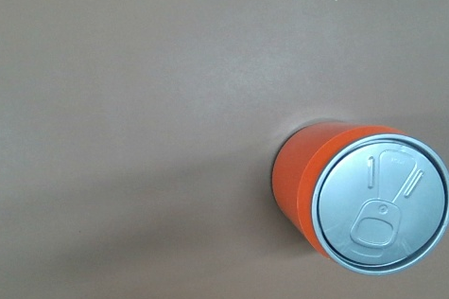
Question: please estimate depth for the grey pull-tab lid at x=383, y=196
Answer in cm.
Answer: 41.8

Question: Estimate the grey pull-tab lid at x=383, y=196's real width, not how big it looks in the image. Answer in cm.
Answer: 16.5

